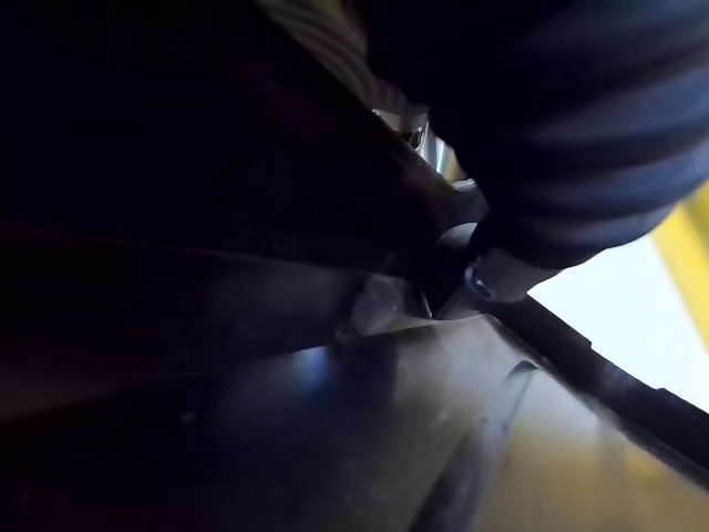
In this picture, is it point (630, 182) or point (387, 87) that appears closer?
point (630, 182)

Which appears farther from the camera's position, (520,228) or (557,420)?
(557,420)

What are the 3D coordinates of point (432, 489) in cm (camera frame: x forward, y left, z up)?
(6.8, -1.4, -4.0)

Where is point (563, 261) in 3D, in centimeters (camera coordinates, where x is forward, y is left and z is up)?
(8.1, -4.7, 0.6)

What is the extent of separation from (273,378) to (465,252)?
6.9 cm

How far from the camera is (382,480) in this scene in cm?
6.2

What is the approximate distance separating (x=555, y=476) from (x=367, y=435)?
0.210 ft

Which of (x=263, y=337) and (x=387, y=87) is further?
(x=387, y=87)

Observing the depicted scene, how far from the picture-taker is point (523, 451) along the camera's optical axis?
9.5cm

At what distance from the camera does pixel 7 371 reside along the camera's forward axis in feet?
0.126

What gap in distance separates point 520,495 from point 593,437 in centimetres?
6.1

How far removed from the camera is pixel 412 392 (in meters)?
0.082

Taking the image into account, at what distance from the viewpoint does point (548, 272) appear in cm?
8.9

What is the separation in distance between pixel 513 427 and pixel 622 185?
71mm

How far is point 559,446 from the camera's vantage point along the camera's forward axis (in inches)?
4.20

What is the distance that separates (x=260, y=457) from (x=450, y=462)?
1.76 inches

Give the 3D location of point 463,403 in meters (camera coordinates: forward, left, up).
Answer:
(0.094, -0.027, -0.032)

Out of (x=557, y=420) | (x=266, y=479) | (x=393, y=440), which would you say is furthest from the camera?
(x=557, y=420)

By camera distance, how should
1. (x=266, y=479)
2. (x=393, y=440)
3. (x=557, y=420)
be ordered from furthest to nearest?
(x=557, y=420)
(x=393, y=440)
(x=266, y=479)

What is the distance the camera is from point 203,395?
1.95 inches

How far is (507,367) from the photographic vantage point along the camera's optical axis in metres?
0.127

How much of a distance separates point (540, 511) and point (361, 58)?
0.368 feet

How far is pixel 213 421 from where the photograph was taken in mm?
48
